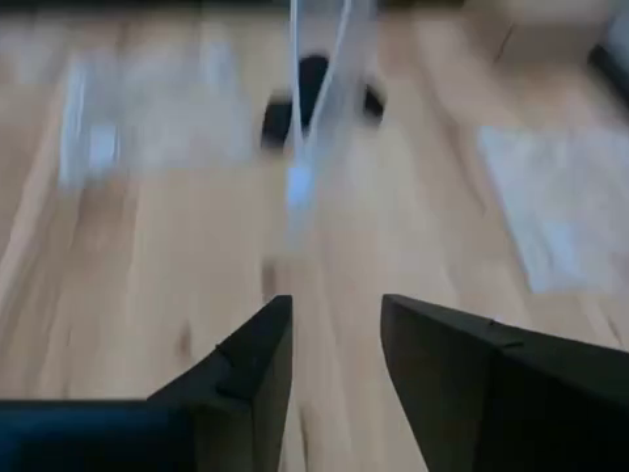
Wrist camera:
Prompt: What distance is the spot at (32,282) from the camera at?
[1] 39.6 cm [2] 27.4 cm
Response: [2] 27.4 cm

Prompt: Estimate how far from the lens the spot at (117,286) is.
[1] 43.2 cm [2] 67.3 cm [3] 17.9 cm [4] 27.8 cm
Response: [4] 27.8 cm

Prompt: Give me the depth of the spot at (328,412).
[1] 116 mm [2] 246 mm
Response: [2] 246 mm

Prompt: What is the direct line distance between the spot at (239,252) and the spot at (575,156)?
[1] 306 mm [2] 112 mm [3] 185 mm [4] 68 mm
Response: [1] 306 mm

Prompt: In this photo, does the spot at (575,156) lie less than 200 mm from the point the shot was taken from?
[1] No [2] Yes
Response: [1] No

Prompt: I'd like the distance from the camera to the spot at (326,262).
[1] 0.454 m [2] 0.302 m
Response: [2] 0.302 m

